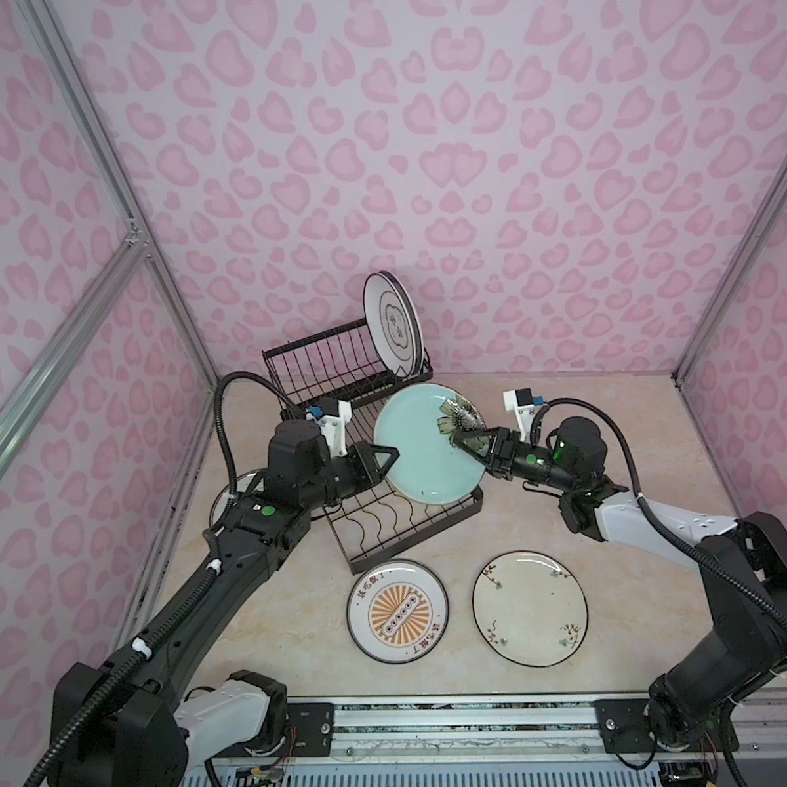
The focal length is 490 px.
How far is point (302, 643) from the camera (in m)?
0.836
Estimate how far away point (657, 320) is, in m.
1.144
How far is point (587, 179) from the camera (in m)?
0.906
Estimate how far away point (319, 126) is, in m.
0.843
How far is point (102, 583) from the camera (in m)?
0.863
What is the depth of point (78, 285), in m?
0.808
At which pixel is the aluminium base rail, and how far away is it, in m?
(599, 739), 0.741 m
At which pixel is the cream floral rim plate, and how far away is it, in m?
(530, 608), 0.861 m
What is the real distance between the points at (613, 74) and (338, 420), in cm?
70.3
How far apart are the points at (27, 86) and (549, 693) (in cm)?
119.9
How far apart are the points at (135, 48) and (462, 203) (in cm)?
57.0
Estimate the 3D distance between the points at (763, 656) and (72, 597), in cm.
94.8
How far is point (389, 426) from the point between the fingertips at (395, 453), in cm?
4.4
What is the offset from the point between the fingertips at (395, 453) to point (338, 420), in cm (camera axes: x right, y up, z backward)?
-8.1, 5.3, 5.7
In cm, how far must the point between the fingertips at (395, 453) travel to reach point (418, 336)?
20.6
